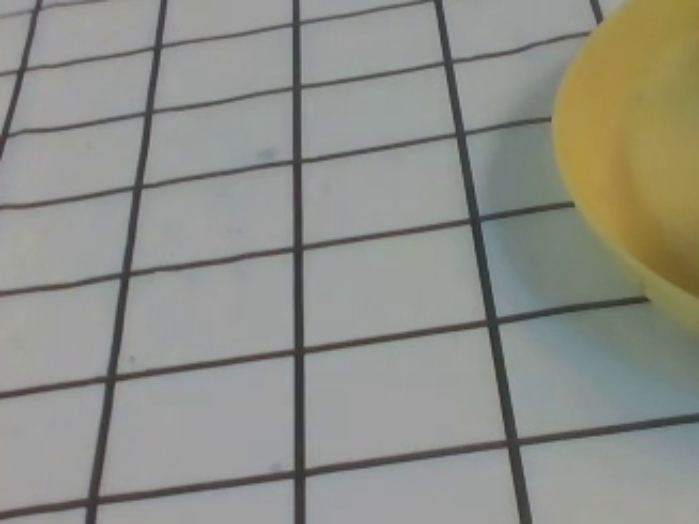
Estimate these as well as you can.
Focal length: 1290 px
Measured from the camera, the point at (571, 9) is 0.416 metres away.
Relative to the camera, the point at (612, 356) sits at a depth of 0.302 metres.
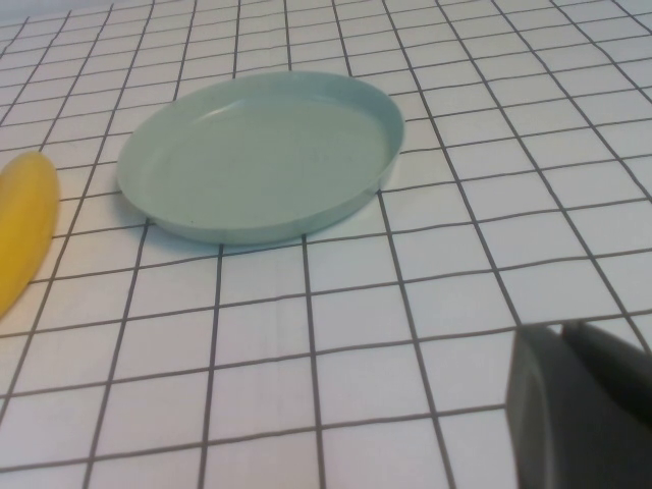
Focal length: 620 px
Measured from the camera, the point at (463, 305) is 0.306 metres away.
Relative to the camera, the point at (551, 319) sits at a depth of 0.294 metres.
